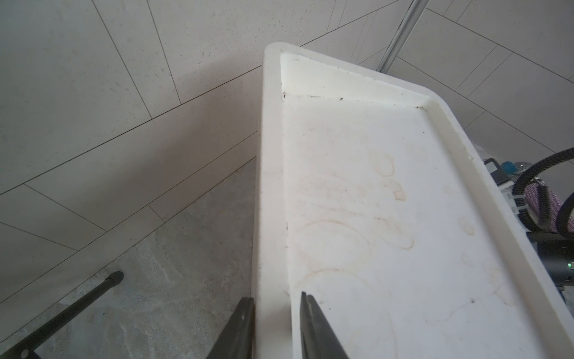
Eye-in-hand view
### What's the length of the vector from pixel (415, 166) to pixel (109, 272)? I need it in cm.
43.2 cm.

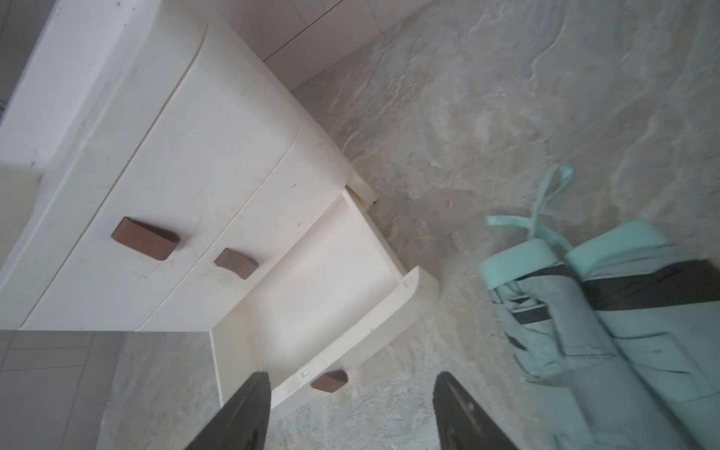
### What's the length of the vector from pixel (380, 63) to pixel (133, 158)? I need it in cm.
36.3 cm.

